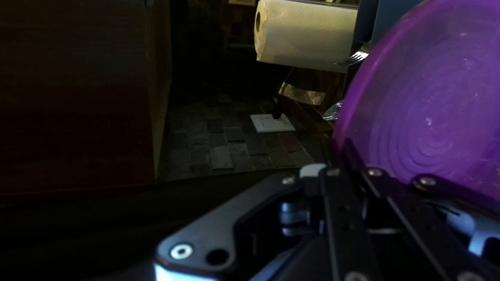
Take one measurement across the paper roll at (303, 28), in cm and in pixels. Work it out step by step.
True span ≈ 13.5 cm
Edges: (299, 67), (307, 3)
Span in pixels = √((307 − 299)² + (67 − 3)²) = 64 px
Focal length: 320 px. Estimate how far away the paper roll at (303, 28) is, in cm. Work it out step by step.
Distance from the camera = focal length × true span ÷ span in pixels = 320 × 13.5 ÷ 64 = 67.5 cm
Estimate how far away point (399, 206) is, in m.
0.098
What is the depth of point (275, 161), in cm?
78.6
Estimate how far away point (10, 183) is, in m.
0.574
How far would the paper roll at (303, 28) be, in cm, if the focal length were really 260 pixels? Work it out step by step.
Distance from the camera = focal length × true span ÷ span in pixels = 260 × 13.5 ÷ 64 = 54.8 cm
